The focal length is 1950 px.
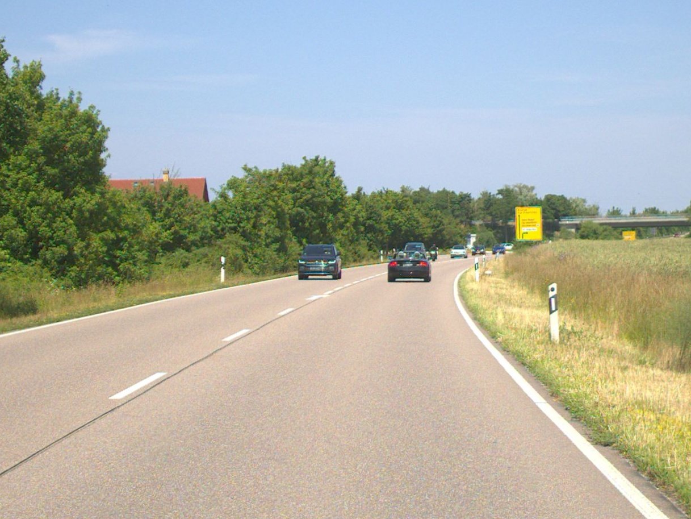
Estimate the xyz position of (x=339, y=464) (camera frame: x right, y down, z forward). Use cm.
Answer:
(-4, 144, 1371)

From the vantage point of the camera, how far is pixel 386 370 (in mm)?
24145

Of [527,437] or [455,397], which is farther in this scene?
[455,397]

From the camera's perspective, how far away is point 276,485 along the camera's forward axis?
41.1 feet

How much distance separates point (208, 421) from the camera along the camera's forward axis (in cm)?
1713

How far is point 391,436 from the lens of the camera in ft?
52.0

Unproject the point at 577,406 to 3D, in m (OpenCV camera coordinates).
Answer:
(2.24, 1.40, 18.71)

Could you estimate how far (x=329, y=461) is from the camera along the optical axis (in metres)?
13.9

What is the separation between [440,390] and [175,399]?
294 cm

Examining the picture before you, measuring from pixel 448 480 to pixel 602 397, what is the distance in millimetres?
5926

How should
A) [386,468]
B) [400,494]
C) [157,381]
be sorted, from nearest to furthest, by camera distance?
1. [400,494]
2. [386,468]
3. [157,381]

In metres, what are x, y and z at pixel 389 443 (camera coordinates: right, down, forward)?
(0.35, 1.42, 15.17)

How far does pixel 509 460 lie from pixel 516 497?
6.55 ft

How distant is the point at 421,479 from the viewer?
1292cm

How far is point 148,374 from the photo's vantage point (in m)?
23.2

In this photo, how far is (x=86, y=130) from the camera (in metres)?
59.6

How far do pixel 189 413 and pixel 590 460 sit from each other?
5.02 m

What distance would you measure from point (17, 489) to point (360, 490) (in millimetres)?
2173

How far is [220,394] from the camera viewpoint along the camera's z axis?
20.1 meters

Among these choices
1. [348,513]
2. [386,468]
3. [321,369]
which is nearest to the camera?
[348,513]

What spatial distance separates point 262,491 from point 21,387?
936 cm

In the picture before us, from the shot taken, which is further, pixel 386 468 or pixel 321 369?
pixel 321 369

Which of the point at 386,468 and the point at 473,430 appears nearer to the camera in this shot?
the point at 386,468
